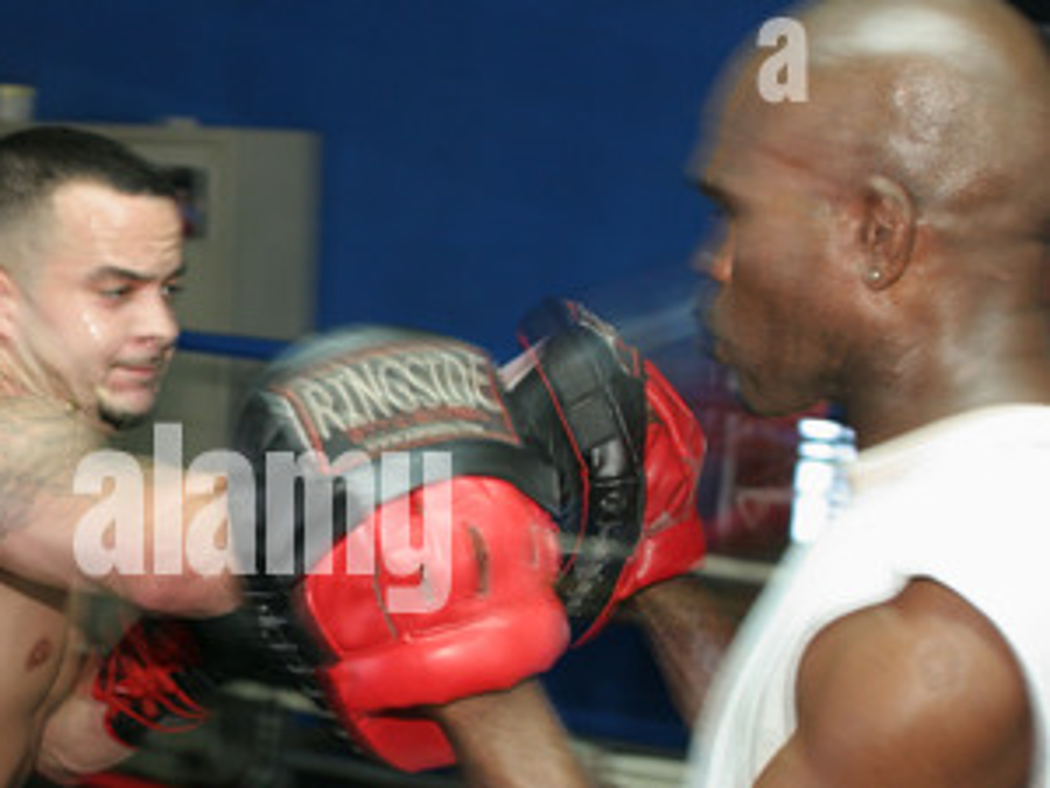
I'd like to know the width of the red punch mitt at [393, 534]. Answer in meters. Format: JSON
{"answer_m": 0.19}
How long is the red punch mitt at [393, 534] please, in meters? Format: JSON
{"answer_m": 0.27}
